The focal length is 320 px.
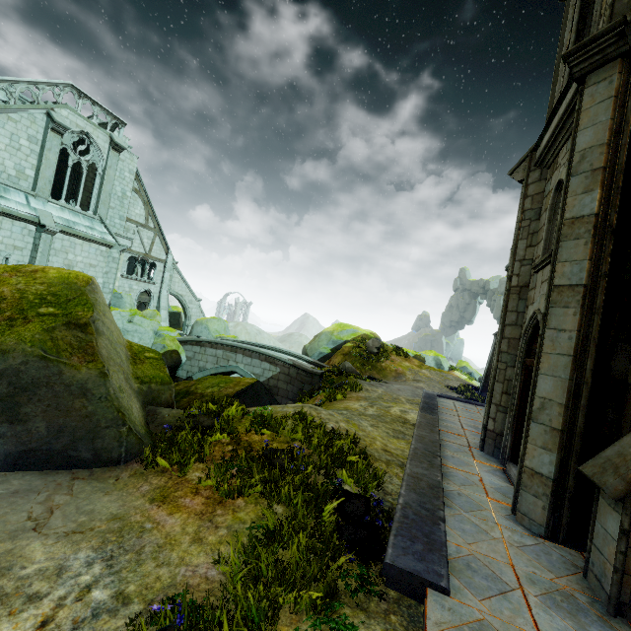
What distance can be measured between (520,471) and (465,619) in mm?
3409

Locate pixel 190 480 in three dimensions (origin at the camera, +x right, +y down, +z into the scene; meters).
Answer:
(-2.10, 2.78, 5.32)

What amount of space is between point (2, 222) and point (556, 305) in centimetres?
2173

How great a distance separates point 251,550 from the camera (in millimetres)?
3742

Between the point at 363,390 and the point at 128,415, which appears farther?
the point at 363,390

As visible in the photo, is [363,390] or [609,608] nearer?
[609,608]

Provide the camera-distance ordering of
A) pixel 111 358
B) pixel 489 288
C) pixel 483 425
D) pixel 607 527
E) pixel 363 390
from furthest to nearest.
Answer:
pixel 489 288, pixel 363 390, pixel 483 425, pixel 111 358, pixel 607 527

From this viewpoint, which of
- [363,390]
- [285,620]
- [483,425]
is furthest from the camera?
[363,390]

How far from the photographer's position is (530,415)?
5.75 meters

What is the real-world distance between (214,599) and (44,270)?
8269mm

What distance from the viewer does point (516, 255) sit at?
9148mm

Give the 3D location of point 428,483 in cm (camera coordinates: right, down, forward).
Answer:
(215, 321, 602)

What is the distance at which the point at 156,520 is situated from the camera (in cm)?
438

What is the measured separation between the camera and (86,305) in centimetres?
731

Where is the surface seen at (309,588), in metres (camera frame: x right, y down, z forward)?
(-0.07, 2.77, 3.21)

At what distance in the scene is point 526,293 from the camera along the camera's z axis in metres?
8.68

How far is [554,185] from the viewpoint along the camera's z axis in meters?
7.85

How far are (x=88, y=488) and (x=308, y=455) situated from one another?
3.72m

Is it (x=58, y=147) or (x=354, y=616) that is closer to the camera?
(x=354, y=616)

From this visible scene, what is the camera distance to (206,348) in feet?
72.6

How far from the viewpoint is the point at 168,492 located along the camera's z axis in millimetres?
4992

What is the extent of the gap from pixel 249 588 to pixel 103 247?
2171 cm

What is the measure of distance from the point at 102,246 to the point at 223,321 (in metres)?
11.6
